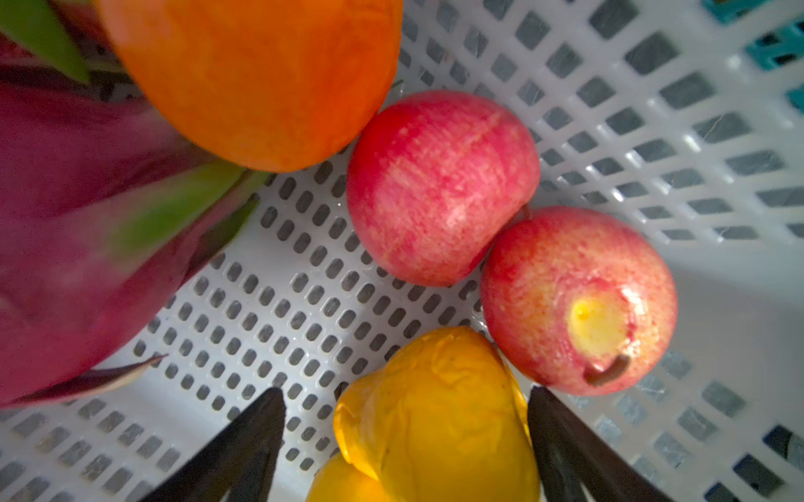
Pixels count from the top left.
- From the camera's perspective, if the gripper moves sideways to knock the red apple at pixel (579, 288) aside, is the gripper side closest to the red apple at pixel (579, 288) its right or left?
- right
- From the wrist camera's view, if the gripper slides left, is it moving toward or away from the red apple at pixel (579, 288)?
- away from
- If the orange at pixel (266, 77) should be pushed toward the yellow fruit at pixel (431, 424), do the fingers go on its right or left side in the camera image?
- left
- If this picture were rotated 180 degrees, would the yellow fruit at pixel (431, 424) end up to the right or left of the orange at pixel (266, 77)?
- left
